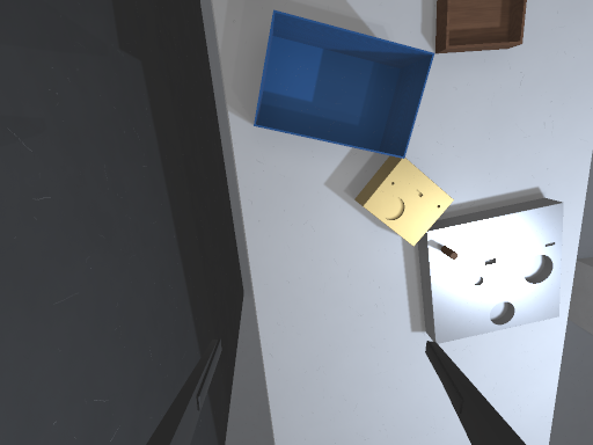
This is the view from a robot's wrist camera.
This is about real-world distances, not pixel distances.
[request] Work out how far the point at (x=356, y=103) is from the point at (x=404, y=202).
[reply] About 151 mm
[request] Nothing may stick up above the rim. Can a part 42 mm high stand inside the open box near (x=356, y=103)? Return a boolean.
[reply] True
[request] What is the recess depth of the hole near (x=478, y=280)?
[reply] About 5 mm
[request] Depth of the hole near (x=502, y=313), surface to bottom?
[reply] About 15 mm
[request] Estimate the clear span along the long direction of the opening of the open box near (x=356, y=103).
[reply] About 176 mm
